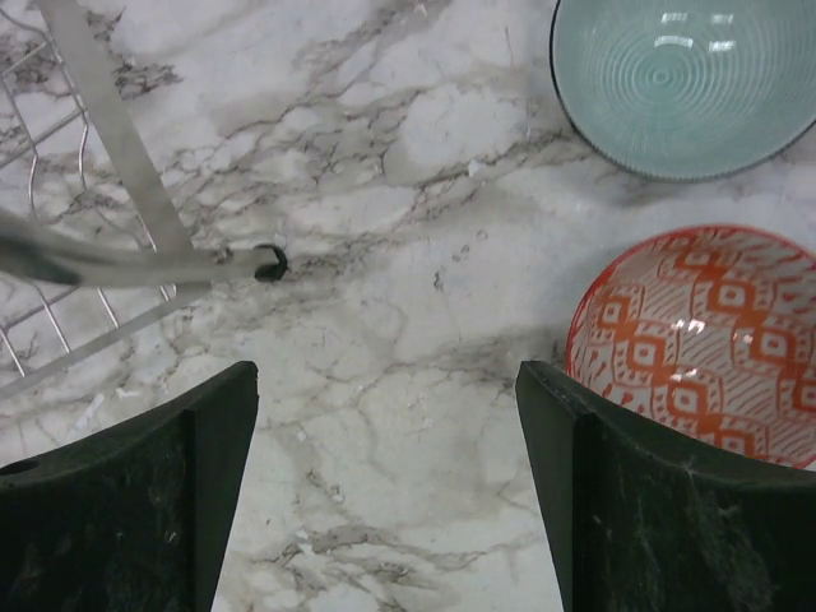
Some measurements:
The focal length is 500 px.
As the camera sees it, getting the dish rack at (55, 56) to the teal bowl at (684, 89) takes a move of 36 cm right, 6 cm down and 9 cm back.
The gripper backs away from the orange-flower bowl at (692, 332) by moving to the left.
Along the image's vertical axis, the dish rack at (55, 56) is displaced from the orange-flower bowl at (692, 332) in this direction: up.
